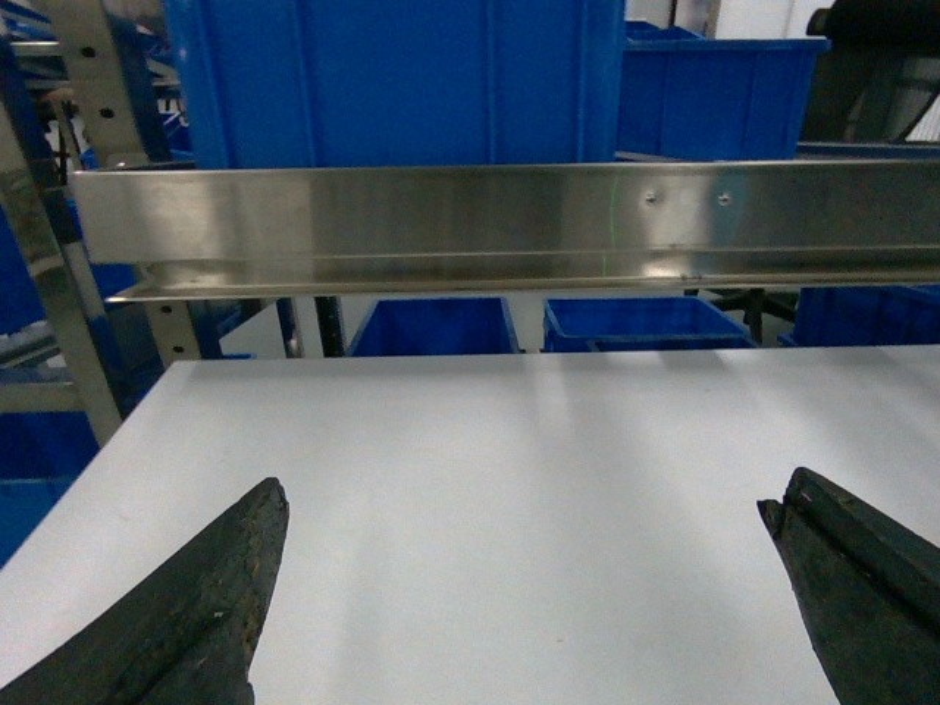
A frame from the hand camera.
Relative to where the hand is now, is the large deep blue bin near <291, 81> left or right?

Left

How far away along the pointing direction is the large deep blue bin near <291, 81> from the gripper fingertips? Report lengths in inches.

About 15.6 inches

